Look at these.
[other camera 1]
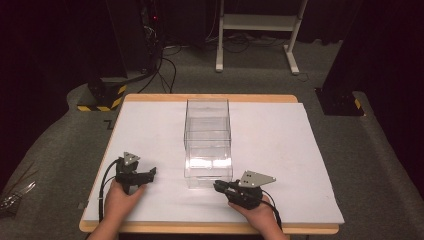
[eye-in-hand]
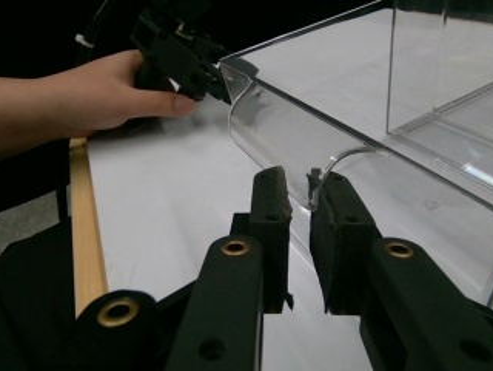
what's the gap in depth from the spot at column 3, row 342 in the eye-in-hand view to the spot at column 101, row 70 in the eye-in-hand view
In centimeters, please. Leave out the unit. 9.5
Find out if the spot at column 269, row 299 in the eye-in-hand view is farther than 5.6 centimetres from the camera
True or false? true
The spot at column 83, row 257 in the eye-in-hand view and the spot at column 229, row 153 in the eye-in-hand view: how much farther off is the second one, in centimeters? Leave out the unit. 4.2
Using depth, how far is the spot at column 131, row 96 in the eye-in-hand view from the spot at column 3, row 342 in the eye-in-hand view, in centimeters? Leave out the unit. 20.4
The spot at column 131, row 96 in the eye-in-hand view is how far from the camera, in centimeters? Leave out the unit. 30.8
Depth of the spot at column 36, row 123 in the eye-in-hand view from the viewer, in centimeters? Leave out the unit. 31.5
